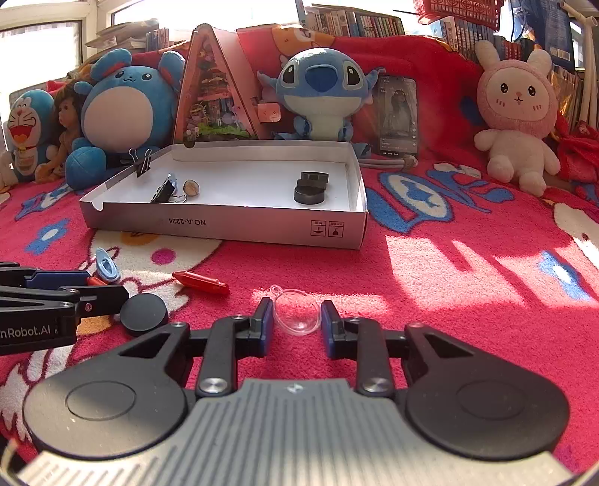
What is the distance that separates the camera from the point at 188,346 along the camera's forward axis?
0.085 m

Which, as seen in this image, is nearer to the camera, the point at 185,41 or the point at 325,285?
the point at 325,285

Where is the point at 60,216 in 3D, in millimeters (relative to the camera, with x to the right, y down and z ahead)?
(-325, -30, 281)

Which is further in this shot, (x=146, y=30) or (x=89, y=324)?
(x=146, y=30)

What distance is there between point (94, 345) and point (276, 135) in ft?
1.240

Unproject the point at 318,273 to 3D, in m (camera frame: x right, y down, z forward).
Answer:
(0.016, 0.026, 0.204)

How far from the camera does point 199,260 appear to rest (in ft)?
0.706

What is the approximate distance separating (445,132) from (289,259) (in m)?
0.425

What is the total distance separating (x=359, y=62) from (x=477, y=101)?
23.8cm

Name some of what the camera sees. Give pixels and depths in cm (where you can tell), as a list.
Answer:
- phone (397, 114): 44.5 cm
- clear plastic dome (295, 314)
- black disc (143, 314): 15.4 cm

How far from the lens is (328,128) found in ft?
1.347

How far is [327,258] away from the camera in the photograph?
0.219m

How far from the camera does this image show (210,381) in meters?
0.058

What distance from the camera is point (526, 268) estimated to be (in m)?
0.193

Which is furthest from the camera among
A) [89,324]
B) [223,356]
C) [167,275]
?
[167,275]

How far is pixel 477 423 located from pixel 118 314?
0.202 metres

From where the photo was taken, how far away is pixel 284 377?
5.27 inches

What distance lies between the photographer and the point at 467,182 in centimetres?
35.3
